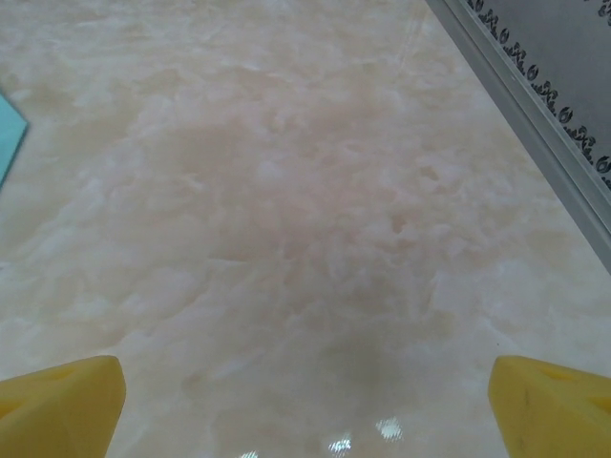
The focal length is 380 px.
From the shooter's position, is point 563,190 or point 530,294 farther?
point 563,190

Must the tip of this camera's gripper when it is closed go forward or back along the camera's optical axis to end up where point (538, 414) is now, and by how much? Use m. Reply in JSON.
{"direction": "back", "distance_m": 0.018}

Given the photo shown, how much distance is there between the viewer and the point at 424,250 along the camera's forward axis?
0.770 feet

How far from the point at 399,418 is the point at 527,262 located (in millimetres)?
128

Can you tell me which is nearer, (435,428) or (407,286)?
(435,428)

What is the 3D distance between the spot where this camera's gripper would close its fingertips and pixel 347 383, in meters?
0.111

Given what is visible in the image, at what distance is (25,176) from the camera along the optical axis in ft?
0.788

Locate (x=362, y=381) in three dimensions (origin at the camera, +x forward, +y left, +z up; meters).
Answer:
(0.195, -0.029, -0.077)

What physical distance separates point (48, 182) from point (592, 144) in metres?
0.401

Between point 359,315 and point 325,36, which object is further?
point 325,36

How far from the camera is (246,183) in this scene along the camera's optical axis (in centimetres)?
24.9

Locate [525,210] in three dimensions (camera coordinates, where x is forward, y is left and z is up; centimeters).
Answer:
(25.5, -15.0, 1.6)

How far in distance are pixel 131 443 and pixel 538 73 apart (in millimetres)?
425

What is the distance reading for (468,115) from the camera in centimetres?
29.6

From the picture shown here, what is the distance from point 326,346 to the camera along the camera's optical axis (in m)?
0.202

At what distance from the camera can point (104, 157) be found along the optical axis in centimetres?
25.1

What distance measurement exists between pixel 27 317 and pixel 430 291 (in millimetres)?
223

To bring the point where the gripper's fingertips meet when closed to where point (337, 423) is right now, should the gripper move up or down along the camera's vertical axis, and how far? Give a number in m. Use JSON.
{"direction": "down", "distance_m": 0.058}

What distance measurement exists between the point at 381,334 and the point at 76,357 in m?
0.160

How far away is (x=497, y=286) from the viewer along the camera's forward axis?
0.742 ft

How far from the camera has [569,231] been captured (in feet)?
0.818

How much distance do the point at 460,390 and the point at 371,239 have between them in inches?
3.83

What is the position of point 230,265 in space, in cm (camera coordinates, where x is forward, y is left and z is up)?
(22.1, 4.4, -1.9)

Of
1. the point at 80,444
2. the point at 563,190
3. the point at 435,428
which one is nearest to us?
the point at 80,444

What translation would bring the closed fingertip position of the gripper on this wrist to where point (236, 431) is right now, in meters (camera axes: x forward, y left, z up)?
(0.086, 0.034, -0.060)

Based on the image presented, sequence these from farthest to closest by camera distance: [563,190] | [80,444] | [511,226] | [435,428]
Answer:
[563,190]
[511,226]
[435,428]
[80,444]

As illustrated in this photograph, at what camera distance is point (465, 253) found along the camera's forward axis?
0.236 m
